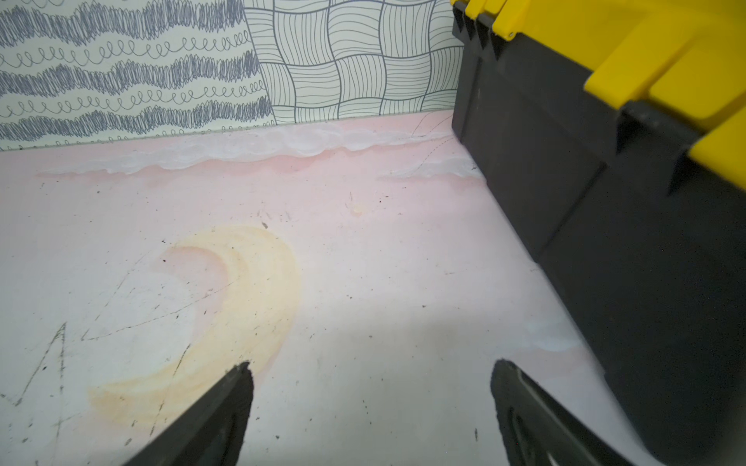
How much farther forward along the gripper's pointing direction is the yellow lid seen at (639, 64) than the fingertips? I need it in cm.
5.5cm
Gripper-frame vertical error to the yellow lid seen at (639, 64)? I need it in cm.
9.6cm up
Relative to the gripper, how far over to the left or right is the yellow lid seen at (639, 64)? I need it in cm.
10.4cm right
